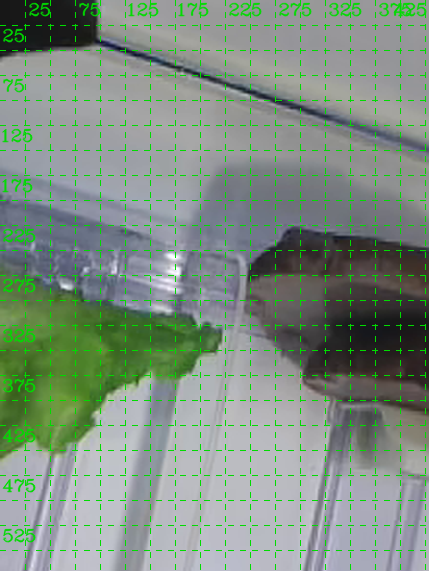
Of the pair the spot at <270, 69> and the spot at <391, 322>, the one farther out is the spot at <270, 69>.
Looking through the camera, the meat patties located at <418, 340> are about 22.5 centimetres away.
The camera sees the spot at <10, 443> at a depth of 18.7 centimetres.
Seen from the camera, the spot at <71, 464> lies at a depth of 28.4 centimetres.
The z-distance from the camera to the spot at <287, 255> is 23.4 centimetres.
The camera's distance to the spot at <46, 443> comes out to 18.7 centimetres.
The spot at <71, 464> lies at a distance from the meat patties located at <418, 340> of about 11.6 centimetres.
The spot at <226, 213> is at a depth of 30.9 centimetres.
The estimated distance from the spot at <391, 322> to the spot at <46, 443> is 9.5 centimetres.
